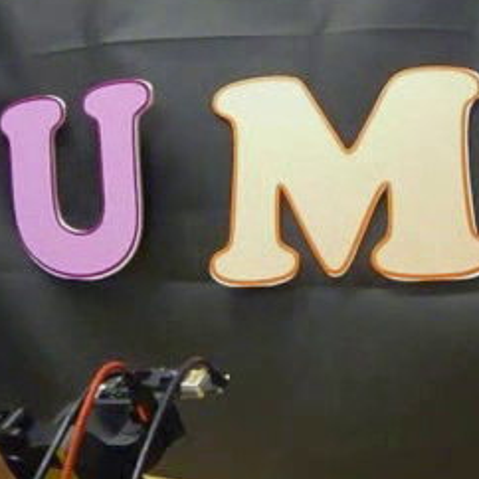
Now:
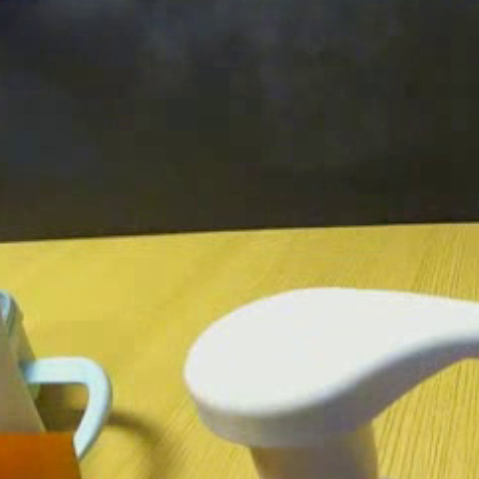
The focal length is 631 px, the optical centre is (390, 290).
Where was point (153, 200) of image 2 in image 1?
[224, 463]
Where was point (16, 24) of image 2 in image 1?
[129, 305]
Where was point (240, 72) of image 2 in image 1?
[306, 383]
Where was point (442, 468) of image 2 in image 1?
out of view
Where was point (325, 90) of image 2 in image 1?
[367, 405]
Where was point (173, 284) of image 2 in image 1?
out of view
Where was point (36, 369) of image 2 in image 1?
out of view
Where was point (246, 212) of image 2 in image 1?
out of view
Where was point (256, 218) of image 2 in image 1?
out of view
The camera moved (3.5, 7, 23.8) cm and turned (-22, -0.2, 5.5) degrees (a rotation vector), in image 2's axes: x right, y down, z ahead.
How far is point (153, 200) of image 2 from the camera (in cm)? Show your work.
In image 1: (224, 463)
Lens distortion: too large to triangulate
Depth ≈ 62.2 cm
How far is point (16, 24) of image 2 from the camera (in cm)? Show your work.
In image 1: (129, 305)
Lens distortion: too large to triangulate
Depth ≈ 53.0 cm
